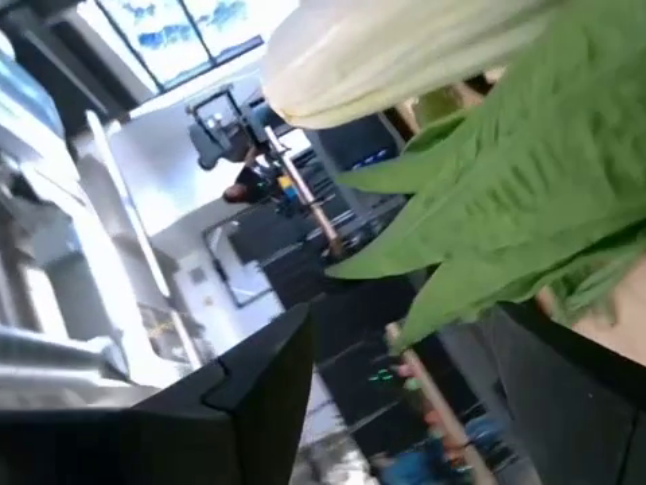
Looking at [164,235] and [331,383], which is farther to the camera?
[164,235]

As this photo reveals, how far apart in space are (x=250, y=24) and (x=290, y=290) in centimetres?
272.7

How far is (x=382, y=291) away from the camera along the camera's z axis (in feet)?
14.71

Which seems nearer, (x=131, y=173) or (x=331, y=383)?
(x=331, y=383)

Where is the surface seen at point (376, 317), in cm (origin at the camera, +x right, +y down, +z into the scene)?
(52.5, 72.9, 421.2)

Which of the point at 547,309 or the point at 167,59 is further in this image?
the point at 167,59

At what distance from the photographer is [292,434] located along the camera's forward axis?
0.09 metres

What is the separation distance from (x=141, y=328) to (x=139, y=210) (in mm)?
1231

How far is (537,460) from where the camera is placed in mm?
80

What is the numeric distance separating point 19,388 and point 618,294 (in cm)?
311.4

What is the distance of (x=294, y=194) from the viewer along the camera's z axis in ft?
14.22

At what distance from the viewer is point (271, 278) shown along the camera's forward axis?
14.759 ft

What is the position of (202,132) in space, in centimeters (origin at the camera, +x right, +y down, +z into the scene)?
(-117.1, -107.5, 440.2)

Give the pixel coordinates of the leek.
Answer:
[384,61]

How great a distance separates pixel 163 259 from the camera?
180.00 inches

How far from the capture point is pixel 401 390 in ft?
12.03

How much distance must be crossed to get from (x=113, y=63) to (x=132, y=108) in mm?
462

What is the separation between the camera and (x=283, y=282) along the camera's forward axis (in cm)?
449.1
